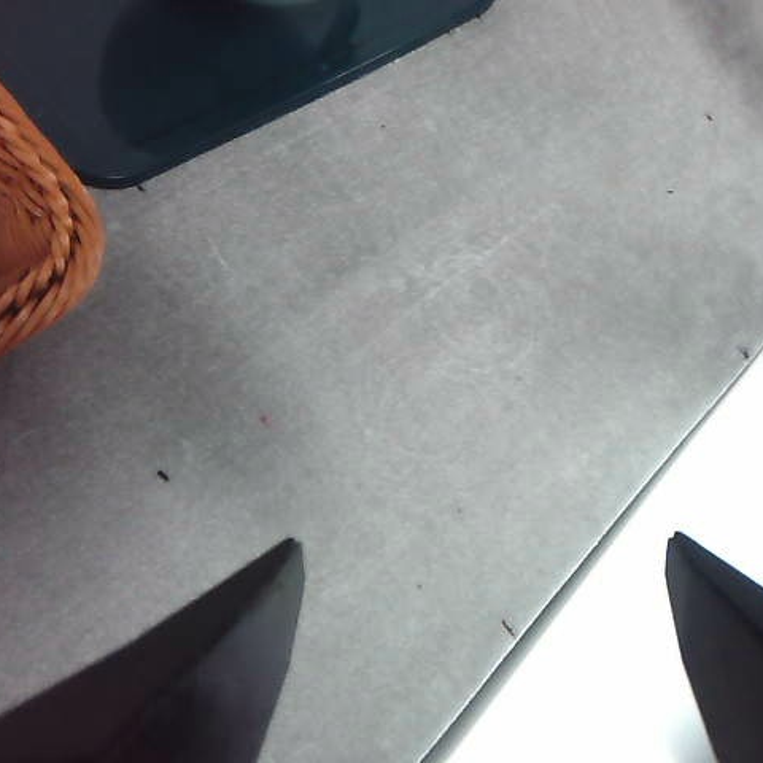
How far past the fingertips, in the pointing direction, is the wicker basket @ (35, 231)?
About 13 centimetres.

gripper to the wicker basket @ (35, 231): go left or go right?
It's left for the wicker basket @ (35, 231).

